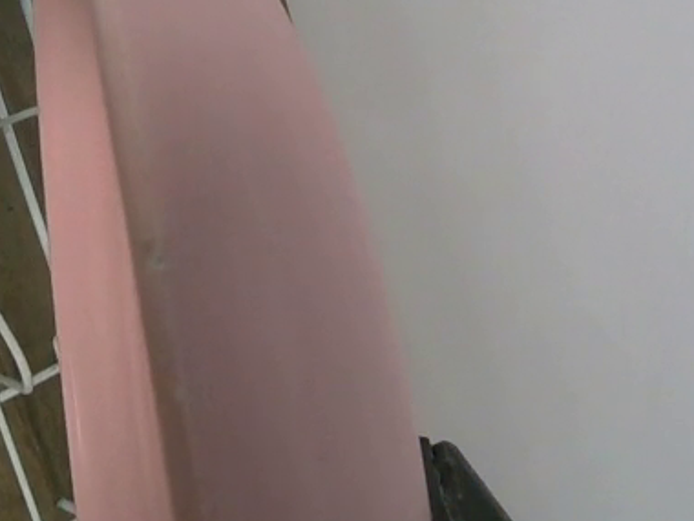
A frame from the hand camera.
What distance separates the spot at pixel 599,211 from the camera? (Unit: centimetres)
39.0 cm
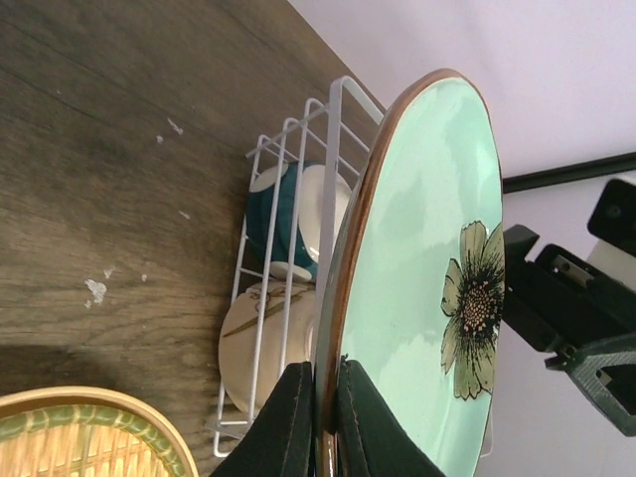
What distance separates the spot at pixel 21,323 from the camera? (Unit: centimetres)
20.8 cm
